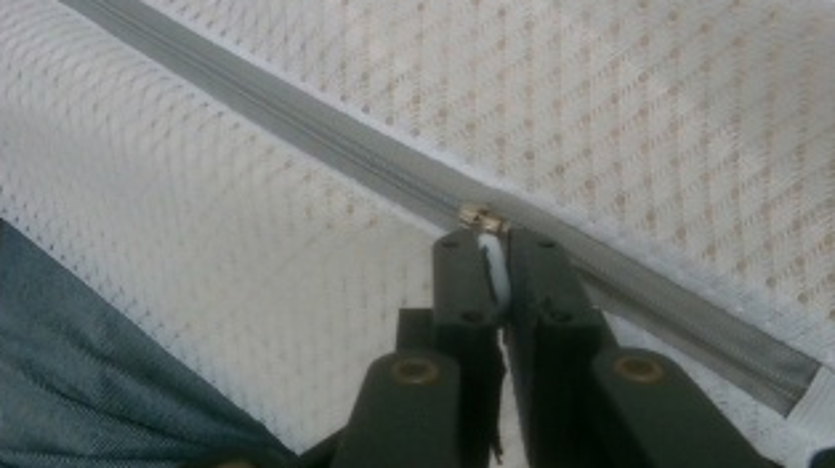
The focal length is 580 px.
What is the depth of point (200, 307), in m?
0.189
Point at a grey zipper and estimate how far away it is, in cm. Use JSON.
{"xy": [748, 357], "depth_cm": 12.6}
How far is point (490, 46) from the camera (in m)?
0.167
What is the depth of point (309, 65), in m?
0.182
